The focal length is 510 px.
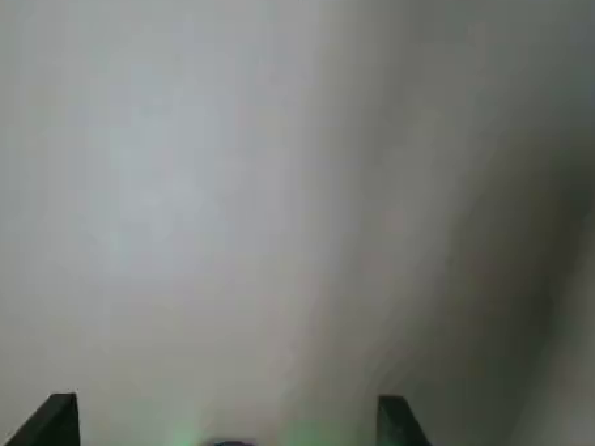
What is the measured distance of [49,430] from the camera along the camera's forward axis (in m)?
0.12

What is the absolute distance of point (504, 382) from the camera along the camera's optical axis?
0.69 metres

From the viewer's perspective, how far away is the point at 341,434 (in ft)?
2.30

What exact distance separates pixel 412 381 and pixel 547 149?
1.091 feet

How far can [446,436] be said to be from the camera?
71.1 cm

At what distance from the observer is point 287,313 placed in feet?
2.12

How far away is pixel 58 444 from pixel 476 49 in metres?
0.57

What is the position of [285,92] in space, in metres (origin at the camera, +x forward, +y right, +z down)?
(0.568, -0.014, -0.145)

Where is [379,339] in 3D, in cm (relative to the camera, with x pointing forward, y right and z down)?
(66.2, 10.5, 15.1)

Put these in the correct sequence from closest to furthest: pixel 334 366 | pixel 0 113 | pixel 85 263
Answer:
1. pixel 0 113
2. pixel 85 263
3. pixel 334 366

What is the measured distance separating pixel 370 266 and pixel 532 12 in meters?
0.33

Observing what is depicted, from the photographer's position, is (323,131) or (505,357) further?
(505,357)

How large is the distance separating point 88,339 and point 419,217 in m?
0.45

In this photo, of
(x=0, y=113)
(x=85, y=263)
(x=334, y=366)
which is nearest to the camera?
(x=0, y=113)

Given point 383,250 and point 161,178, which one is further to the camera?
point 383,250

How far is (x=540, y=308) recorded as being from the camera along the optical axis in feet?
2.17

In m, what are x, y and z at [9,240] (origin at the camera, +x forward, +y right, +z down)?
(0.597, -0.354, 0.021)

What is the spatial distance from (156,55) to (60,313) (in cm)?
34.4

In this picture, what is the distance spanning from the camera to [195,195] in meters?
0.59

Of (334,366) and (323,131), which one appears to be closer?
(323,131)

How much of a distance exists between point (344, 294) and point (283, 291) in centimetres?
7.7

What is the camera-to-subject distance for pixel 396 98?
1.892ft

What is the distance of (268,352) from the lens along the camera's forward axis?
65.9 centimetres
